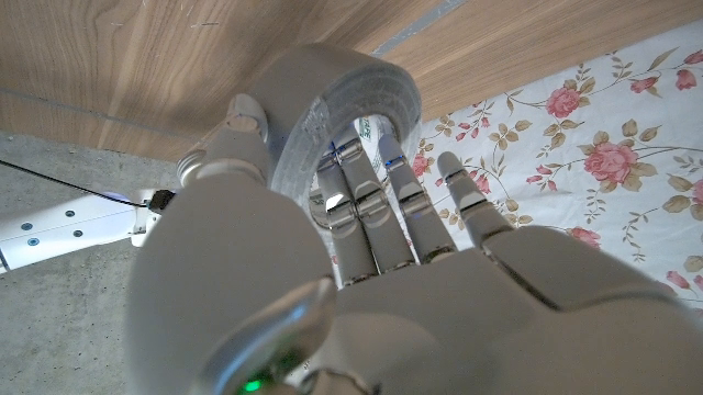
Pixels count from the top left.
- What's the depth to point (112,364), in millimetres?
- 691 millimeters or so.
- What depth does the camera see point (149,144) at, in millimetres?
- Maybe 652 millimeters.
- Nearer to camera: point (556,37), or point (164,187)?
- Pretty sure it's point (556,37).
